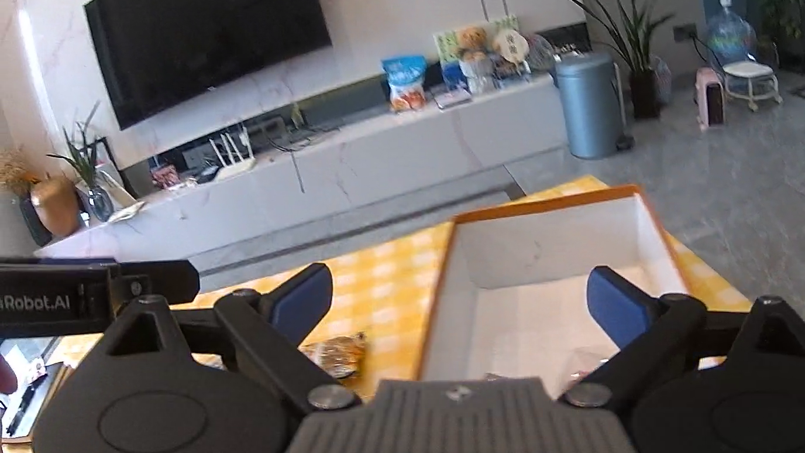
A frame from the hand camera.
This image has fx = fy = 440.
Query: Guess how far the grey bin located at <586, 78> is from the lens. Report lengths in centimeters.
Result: 163 cm
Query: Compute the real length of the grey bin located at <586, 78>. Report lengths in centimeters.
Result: 42 cm
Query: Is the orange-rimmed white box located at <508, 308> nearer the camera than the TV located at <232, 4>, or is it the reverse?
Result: the orange-rimmed white box
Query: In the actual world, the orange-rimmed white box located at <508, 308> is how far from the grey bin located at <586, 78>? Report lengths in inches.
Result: 52 in
